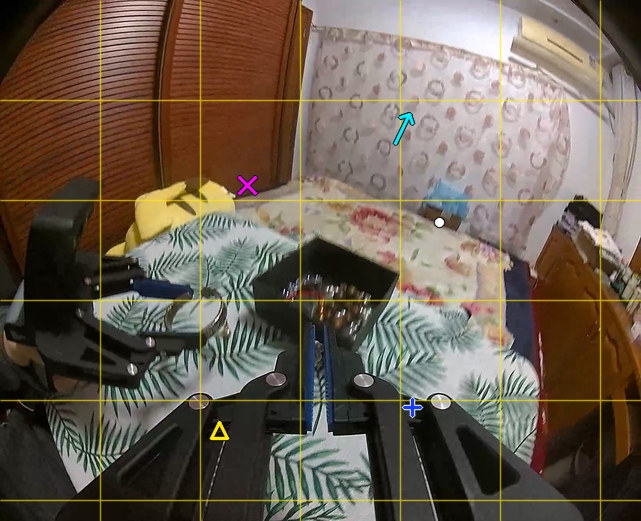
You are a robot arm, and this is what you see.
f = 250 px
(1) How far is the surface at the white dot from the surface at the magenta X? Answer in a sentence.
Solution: The distance from the surface at the white dot to the surface at the magenta X is 137.6 cm.
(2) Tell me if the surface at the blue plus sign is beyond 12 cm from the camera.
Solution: No
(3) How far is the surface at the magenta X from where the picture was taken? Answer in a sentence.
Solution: In camera coordinates, the surface at the magenta X has a depth of 124.2 cm.
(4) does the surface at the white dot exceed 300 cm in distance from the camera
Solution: No
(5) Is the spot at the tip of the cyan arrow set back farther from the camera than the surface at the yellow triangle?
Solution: Yes
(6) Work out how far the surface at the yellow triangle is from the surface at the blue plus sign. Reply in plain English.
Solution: Straight-line distance, the surface at the yellow triangle to the surface at the blue plus sign: 6.3 cm.
